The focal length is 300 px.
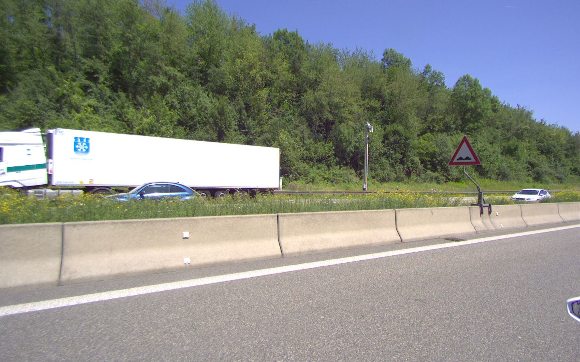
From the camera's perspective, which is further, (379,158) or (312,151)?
(379,158)

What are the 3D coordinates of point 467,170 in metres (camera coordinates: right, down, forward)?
(33.61, -2.33, 56.93)

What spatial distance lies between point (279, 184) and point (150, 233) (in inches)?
701

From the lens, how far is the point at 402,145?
166 ft

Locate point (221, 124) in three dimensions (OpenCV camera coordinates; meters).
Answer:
(-8.17, -6.48, 34.21)

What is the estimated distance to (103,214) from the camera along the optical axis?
4.99 metres

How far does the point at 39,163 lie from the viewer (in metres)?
15.4

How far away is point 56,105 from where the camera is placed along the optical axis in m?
29.4

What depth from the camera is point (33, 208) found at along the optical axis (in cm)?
469

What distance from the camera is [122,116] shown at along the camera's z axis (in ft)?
104

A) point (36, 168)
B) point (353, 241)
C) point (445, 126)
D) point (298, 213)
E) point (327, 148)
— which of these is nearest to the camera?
point (298, 213)

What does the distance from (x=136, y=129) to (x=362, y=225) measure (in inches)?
1051

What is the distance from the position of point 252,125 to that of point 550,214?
31801 mm

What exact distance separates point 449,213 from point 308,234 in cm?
530

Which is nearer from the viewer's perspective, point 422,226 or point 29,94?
point 422,226

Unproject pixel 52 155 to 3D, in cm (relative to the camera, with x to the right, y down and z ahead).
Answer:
(-1262, -140, 1568)

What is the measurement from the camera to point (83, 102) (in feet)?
98.2

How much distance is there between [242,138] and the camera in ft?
129

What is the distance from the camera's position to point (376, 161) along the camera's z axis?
48053 mm

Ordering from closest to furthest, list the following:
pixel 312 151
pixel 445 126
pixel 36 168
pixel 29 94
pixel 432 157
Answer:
pixel 36 168, pixel 29 94, pixel 312 151, pixel 432 157, pixel 445 126

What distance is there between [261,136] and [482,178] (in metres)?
47.1

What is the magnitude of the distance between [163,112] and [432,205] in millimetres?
32056

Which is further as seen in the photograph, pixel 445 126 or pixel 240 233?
pixel 445 126
